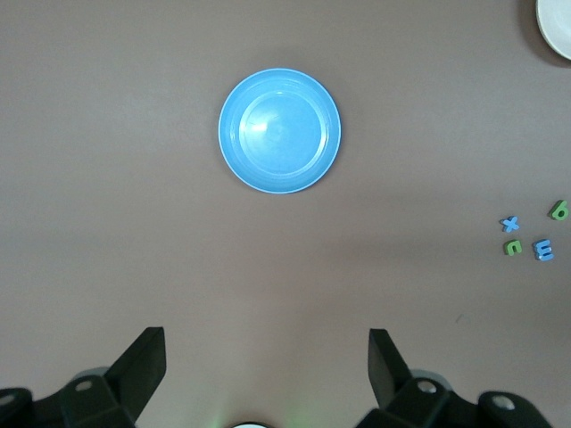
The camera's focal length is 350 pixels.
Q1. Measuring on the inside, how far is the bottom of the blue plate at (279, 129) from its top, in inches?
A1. 0.7 inches.

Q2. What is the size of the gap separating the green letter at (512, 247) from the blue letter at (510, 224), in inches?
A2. 0.6 inches.

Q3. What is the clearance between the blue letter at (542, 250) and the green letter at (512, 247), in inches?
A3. 0.9 inches.

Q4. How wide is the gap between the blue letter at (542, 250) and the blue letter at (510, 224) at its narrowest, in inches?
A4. 1.7 inches.

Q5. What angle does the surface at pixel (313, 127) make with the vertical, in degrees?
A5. 84°.

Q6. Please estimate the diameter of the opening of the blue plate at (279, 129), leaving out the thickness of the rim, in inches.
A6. 7.3 inches.

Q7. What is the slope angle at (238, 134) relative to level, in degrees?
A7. 19°.

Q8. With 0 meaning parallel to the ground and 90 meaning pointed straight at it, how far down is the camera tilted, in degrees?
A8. 79°.

